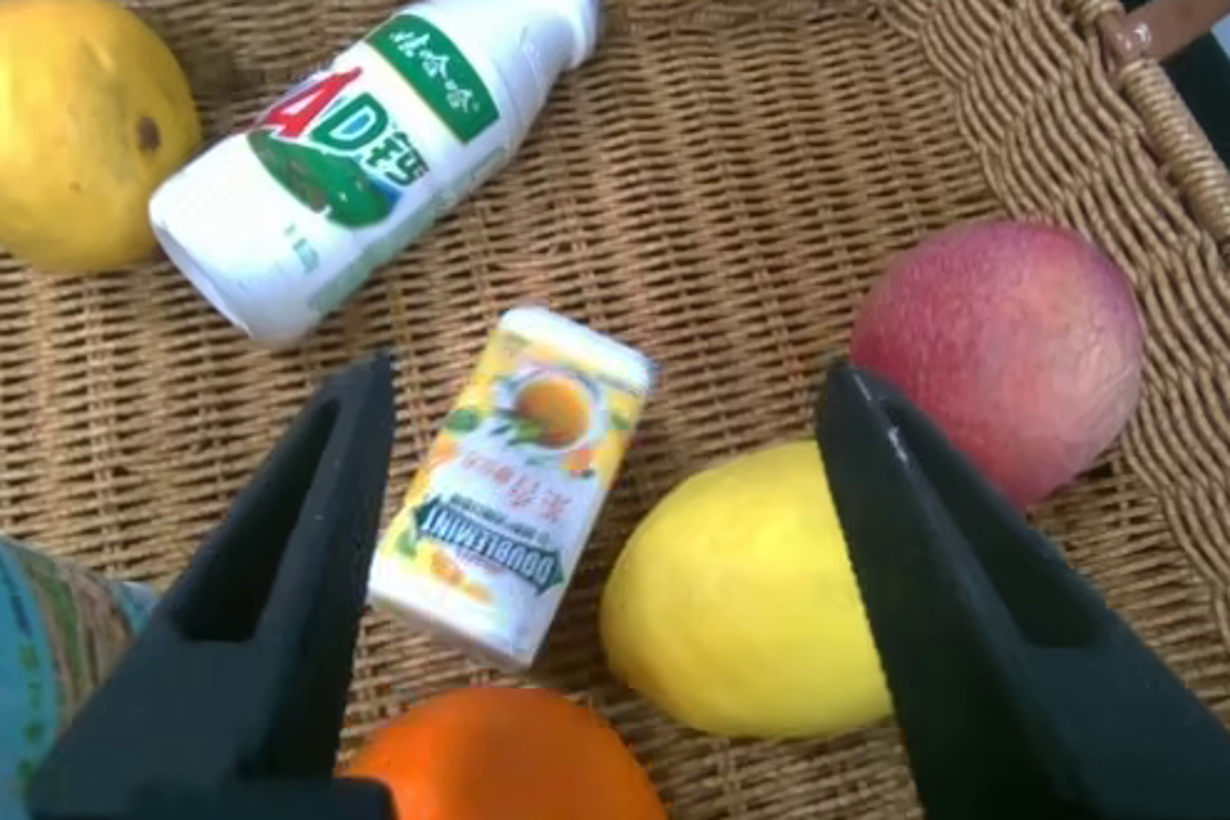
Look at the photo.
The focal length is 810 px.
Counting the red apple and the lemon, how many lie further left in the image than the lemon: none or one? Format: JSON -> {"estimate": "none"}
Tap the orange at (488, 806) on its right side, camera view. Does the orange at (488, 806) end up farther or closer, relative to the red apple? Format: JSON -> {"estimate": "farther"}
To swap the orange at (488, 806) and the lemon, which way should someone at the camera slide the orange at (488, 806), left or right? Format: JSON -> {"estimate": "right"}
